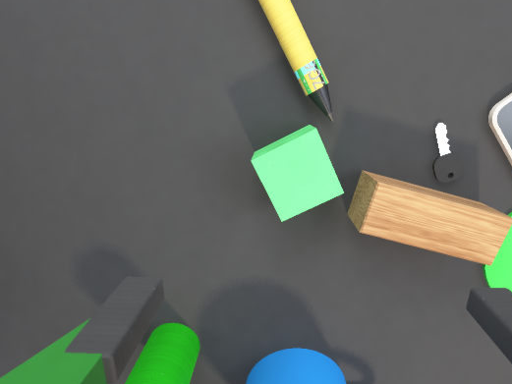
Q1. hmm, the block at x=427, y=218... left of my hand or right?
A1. Right.

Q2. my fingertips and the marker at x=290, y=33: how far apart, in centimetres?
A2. Roughly 18.2 centimetres.

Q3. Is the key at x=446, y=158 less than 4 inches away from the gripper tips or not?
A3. No.

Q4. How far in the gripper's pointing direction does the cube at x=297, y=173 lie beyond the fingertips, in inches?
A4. Roughly 5.3 inches.

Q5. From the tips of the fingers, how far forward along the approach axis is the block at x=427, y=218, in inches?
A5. Roughly 5.2 inches.

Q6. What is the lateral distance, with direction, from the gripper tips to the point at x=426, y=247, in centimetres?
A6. 8.4 centimetres to the right.

